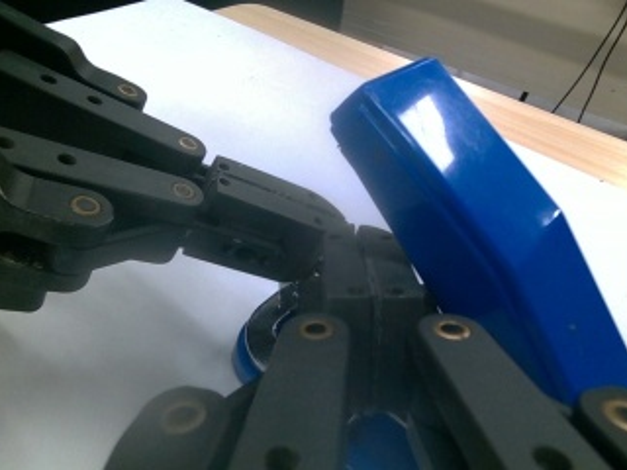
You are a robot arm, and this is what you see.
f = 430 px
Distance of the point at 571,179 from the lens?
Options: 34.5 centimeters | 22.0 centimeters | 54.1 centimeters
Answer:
22.0 centimeters
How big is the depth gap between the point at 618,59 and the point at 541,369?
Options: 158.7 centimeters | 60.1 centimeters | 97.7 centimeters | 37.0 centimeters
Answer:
97.7 centimeters
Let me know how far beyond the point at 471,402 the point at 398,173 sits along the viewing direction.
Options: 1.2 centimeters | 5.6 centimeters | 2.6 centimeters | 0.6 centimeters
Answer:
2.6 centimeters
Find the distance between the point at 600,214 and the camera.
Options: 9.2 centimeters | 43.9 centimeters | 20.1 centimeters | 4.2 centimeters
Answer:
20.1 centimeters
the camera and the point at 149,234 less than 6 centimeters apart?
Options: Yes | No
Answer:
No
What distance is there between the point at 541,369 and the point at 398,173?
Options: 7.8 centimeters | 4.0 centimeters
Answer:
4.0 centimeters
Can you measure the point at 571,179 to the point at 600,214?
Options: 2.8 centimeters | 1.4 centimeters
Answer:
2.8 centimeters
